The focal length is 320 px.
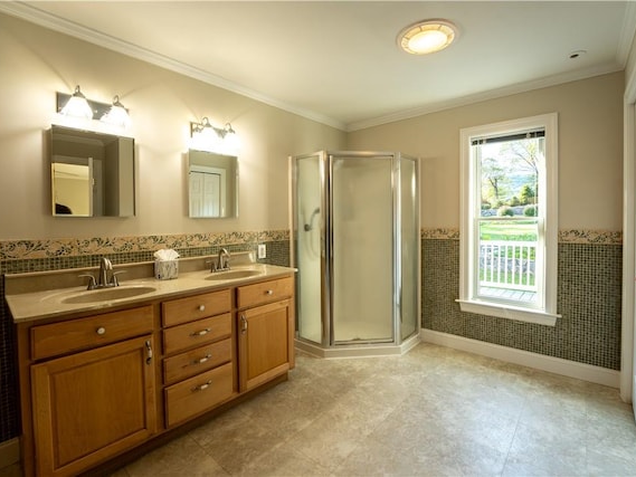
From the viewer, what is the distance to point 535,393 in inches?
89.3

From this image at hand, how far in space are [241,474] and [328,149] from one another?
10.1ft

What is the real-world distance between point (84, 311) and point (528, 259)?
320cm

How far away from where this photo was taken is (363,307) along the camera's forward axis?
3273mm

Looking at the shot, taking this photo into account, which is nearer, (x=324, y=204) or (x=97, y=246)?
(x=97, y=246)

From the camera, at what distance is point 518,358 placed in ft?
9.05

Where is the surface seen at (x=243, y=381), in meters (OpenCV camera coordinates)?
(-0.49, 0.95, 2.17)

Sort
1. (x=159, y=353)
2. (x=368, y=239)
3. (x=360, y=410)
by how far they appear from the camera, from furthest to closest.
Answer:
1. (x=368, y=239)
2. (x=360, y=410)
3. (x=159, y=353)

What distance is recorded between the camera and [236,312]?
2.14 m

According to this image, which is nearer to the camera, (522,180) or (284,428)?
(284,428)

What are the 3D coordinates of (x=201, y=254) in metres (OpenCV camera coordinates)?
(-0.91, 0.12, 2.58)

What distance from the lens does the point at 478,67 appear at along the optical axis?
240cm

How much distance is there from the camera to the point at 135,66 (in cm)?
223

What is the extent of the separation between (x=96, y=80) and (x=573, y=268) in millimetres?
3641

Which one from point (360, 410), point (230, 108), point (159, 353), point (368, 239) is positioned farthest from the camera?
point (368, 239)

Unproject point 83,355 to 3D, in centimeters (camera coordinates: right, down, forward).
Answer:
(-108, 54, 152)

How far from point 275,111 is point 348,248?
1.51 m

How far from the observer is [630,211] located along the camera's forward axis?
203 cm

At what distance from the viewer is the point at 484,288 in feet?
10.0

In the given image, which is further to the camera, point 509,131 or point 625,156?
point 509,131

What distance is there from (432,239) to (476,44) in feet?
5.73

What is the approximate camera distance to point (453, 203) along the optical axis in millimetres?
3104

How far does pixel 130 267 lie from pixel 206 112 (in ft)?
4.35
